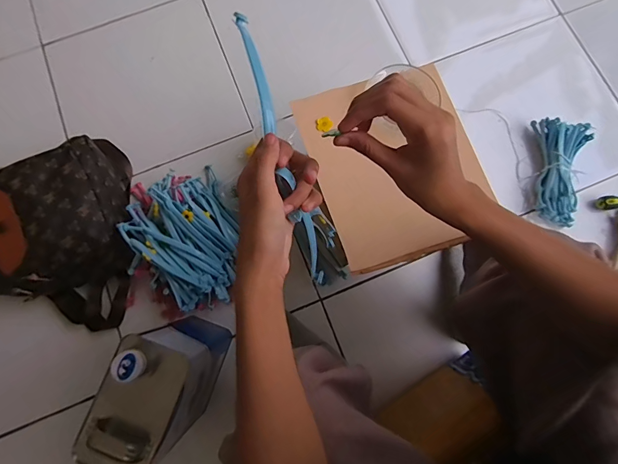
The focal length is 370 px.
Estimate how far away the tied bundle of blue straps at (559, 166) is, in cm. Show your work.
Edge pixels: (559, 118), (559, 227)
Real size ≈ 23.0 cm
Apparent size = 227 - 118 = 109 px
Distance from the camera = focal length · real size / apparent size = 370 · 23.0 / 109 = 78.1 cm
